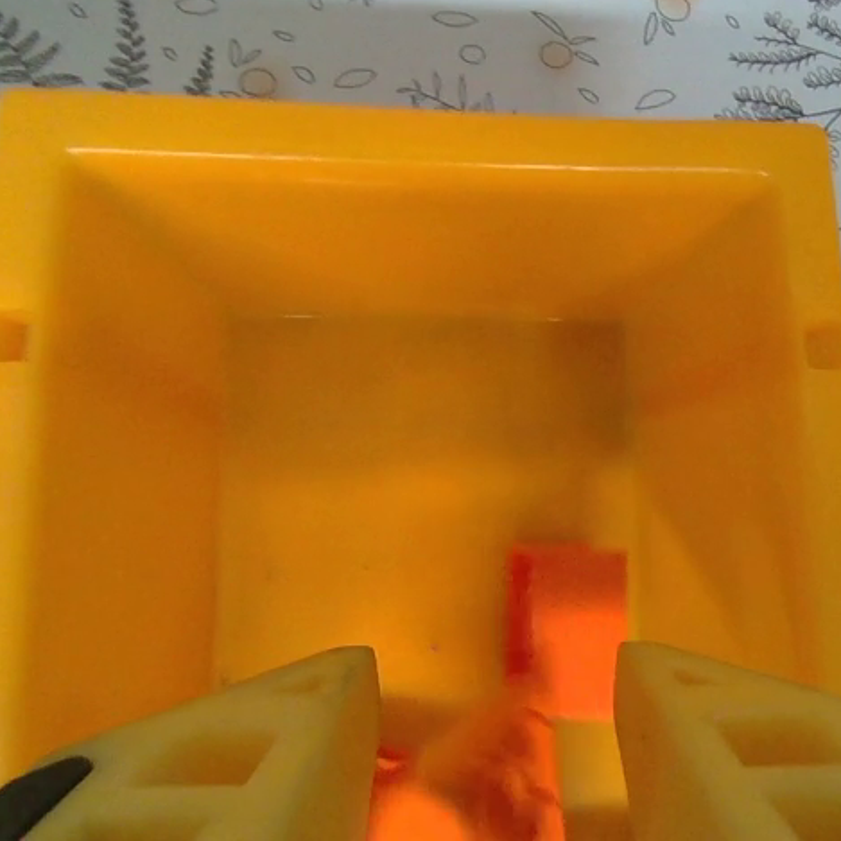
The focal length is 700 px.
### How far must I push the gripper forward so the fingertips line up with the orange-yellow bin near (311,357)? In centimeters, please.
The orange-yellow bin is 8.6 cm ahead.

### Quick one: lateral offset from the jaws to the orange-yellow bin? In centimeters, please.
It's 4.3 cm left.

### Figure out if the end effector must move up or down in its own image frame to point at the orange-yellow bin.
Up, in its own frame.

